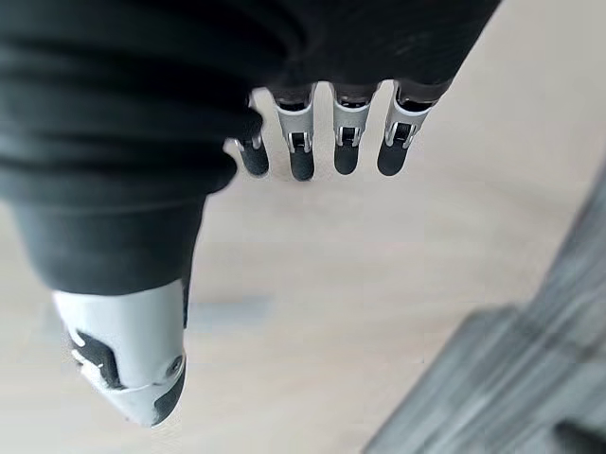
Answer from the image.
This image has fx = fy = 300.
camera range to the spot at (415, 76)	7.6 centimetres.
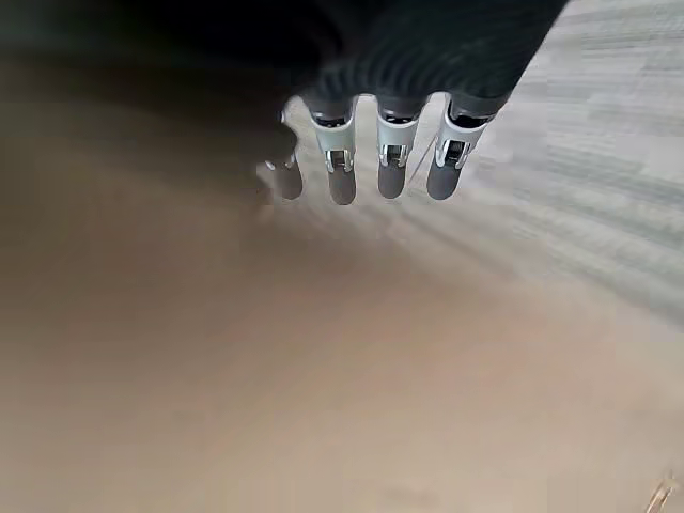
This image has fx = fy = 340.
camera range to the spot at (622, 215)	65.4 centimetres.
